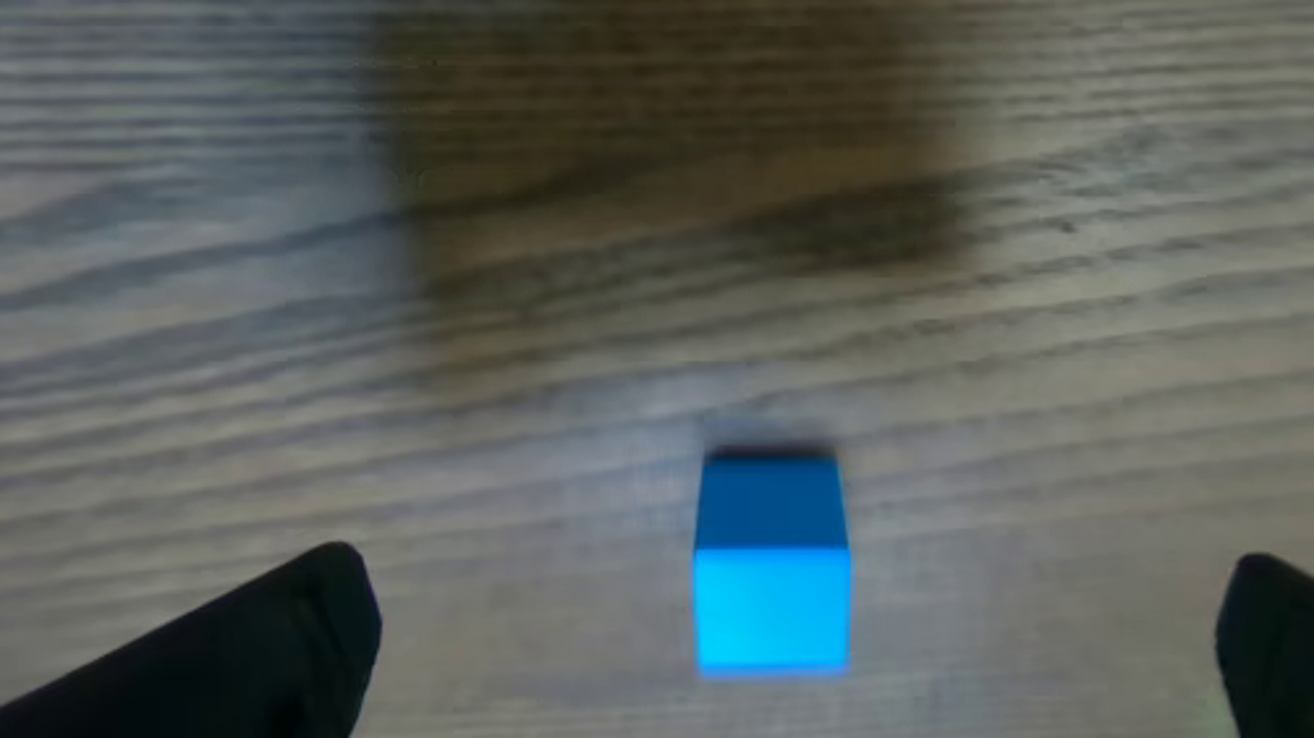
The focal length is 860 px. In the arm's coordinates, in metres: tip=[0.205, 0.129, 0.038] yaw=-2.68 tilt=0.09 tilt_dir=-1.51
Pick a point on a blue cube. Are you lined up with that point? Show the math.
Blue cube: at (773, 556)
Going straight down, the gripper lands at: (779, 378)
Gap right in the image: about -0.001 m
Gap up in the image: about -0.021 m
Image right, in the arm's axes = (cos(yaw), sin(yaw)) = (cos(-2.68), sin(-2.68)) = (-0.895, -0.445)
Image up, in the arm's axes = (-sin(yaw), cos(yaw)) = (0.445, -0.895)
Move = gap right * image right + gap up * image up = -0.001 * (-0.895, -0.445) + (-0.021) * (0.445, -0.895) = (-0.008, 0.019) m
Goal = tip + move = (0.205, 0.129) + (-0.008, 0.019) = (0.197, 0.148) m
Distance to move = sqrt((-0.008)^2 + 0.019^2) = 0.021 m
Lined up (within 0.02 m)? 0.021 >= 0.02, so no
